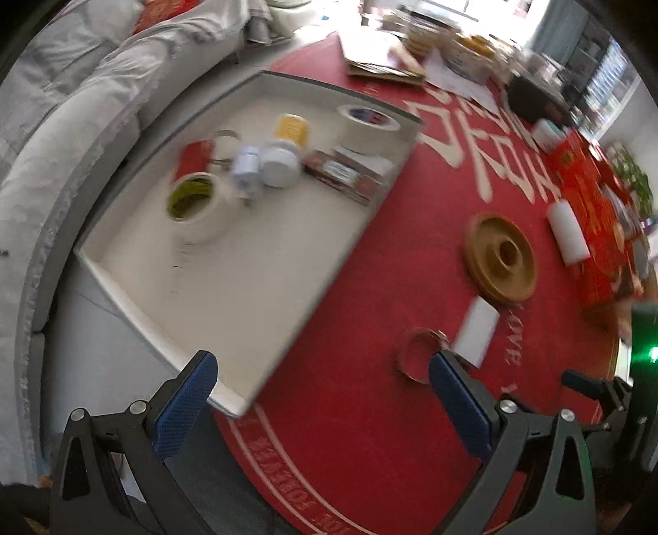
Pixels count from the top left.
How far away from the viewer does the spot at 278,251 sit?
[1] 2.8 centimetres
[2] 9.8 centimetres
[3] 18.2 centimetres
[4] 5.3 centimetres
3

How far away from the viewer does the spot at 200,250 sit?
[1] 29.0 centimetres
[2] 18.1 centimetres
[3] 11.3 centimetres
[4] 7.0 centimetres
2

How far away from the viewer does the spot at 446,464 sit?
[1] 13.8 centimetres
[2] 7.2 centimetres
1

